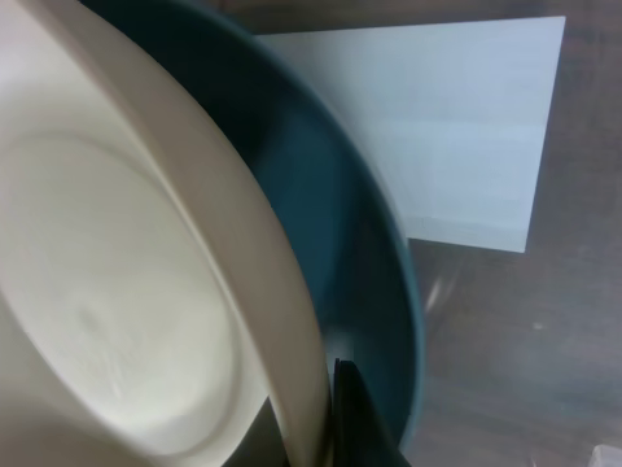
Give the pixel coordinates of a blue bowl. (380, 299)
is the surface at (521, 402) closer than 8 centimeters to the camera nope
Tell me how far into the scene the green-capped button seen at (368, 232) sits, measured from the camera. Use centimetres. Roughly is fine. can't see any green-capped button
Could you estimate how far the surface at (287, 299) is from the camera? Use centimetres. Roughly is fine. 8 centimeters
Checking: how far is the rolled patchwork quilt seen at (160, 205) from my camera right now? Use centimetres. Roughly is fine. not in the image
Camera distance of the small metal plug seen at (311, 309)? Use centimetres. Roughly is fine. small metal plug not found
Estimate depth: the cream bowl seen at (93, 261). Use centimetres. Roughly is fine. 13 centimeters
